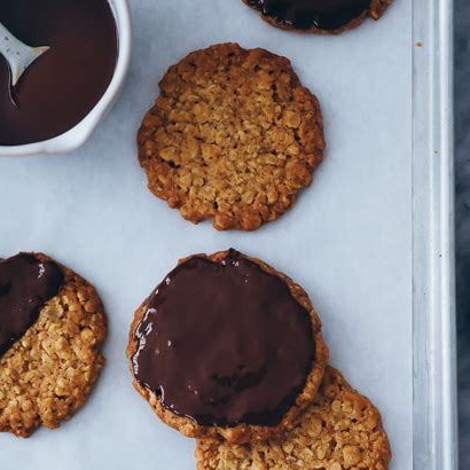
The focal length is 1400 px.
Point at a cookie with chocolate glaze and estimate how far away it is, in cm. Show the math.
Pixel: (226, 349)
Edge pixels: (132, 323), (322, 374)
Size in pixels = sqrt((322 - 132)^2 + (374 - 323)^2) = 197 px
Physical size: about 7.5 cm
Distance = focal length * physical size / size in pixels = 1400 * 7.5 / 197 = 53.3 cm
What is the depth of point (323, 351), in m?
0.538
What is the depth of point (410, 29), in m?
0.563
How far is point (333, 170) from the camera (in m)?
0.557
